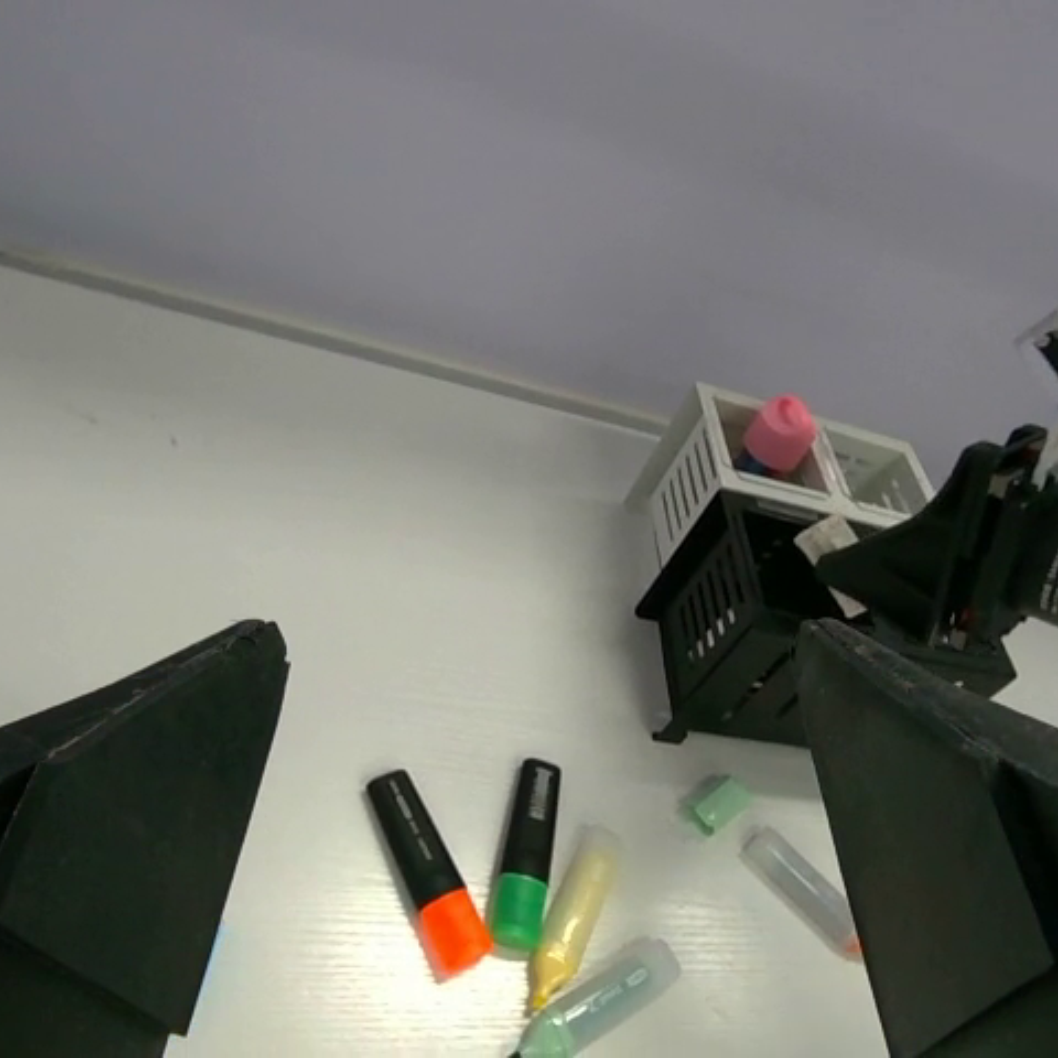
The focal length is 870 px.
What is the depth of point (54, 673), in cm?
43.6
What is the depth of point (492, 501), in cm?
63.4
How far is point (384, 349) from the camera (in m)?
0.73
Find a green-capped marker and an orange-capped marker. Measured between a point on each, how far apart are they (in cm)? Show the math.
Green-capped marker: pixel (523, 882), depth ~ 44.2 cm
Orange-capped marker: pixel (448, 920), depth ~ 41.7 cm
Offset in the image plane ~ 3.6 cm
Depth offset = 44.2 - 41.7 = 2.5 cm
Distance = sqrt(offset in the image plane**2 + depth offset**2) = sqrt(3.6**2 + 2.5**2) = 4.4 cm
